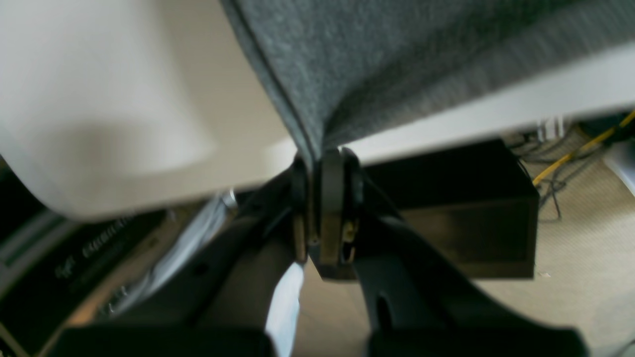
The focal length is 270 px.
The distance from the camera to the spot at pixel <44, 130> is 8.4 inches.
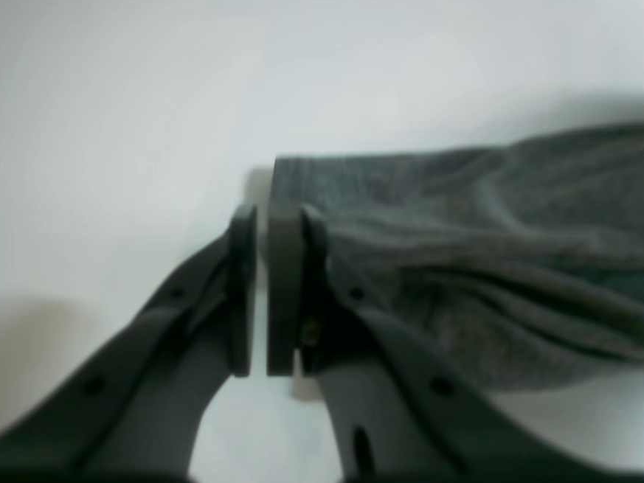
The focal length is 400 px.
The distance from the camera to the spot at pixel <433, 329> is 7.5 inches.
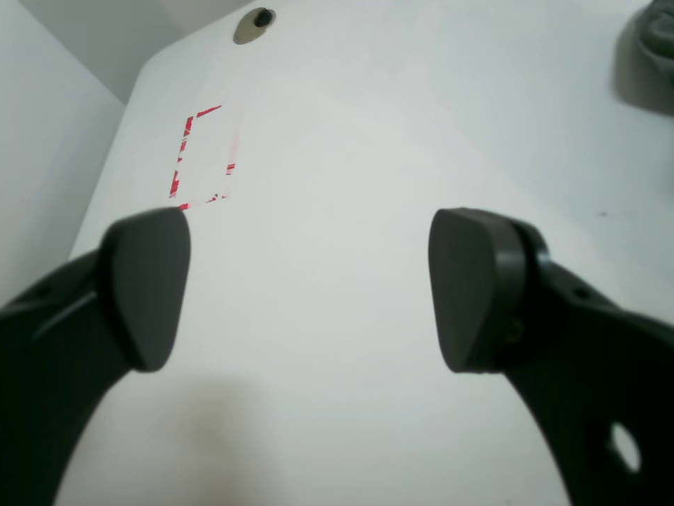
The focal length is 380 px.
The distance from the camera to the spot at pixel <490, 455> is 7.5 inches.
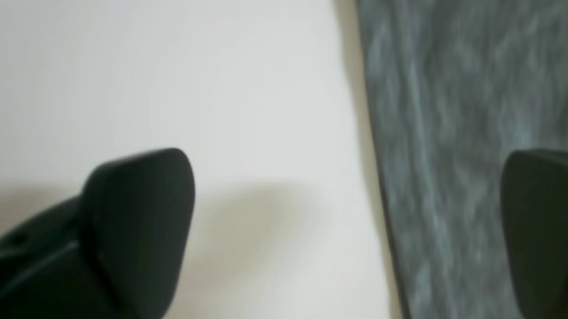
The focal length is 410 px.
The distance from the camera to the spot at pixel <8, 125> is 9.5 inches.
